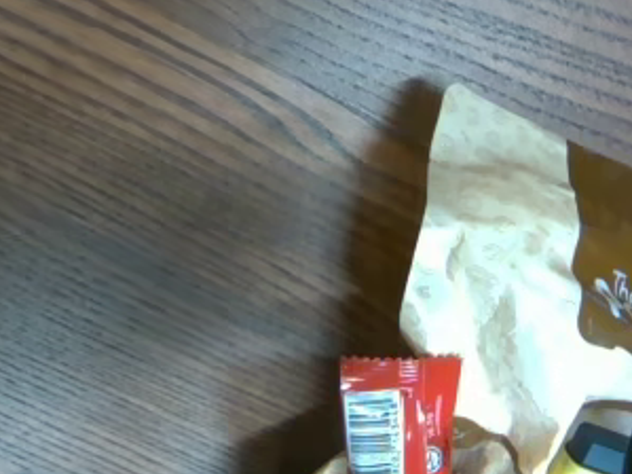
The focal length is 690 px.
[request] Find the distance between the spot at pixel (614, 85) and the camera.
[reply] 23 cm
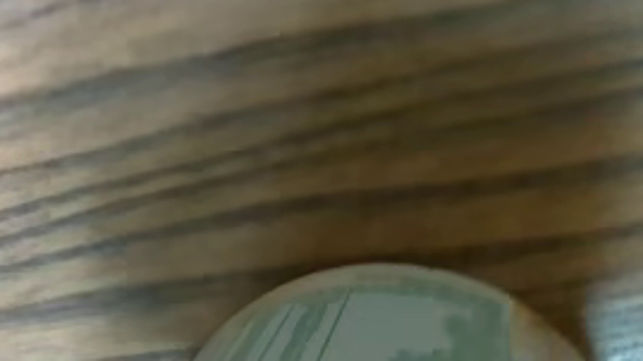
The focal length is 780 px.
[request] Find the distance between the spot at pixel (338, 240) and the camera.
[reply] 11 cm
